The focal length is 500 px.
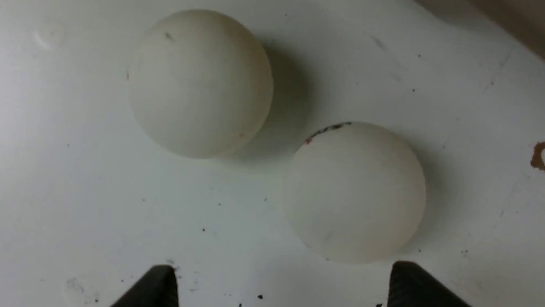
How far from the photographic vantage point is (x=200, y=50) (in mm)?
128

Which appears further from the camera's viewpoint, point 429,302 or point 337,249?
point 337,249

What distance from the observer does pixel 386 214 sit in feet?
0.42

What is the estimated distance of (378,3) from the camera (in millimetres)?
166

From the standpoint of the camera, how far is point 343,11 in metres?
0.17

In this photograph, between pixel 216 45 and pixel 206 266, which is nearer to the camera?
pixel 216 45

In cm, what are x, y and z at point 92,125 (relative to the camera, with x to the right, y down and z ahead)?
(-5.7, -0.9, 15.8)

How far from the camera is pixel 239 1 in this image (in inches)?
6.36

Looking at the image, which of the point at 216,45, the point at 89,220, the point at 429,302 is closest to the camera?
the point at 429,302

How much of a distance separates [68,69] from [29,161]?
1.24 inches

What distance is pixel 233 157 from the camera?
0.530 feet

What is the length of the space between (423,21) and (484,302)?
98 millimetres

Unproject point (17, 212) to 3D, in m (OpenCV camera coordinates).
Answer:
(-0.080, 0.019, 0.155)

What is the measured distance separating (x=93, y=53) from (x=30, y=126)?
30mm

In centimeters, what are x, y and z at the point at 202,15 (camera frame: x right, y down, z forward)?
(-1.9, -3.7, 13.4)

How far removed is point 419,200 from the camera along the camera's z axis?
0.438 feet

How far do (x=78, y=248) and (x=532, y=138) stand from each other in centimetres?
15.5

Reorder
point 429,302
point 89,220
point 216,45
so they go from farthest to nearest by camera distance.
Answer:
point 89,220 > point 216,45 > point 429,302

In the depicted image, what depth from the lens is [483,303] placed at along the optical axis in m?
0.17

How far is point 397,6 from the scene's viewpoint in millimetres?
166

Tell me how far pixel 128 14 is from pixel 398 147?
0.306 feet

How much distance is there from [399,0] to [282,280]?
0.10 m
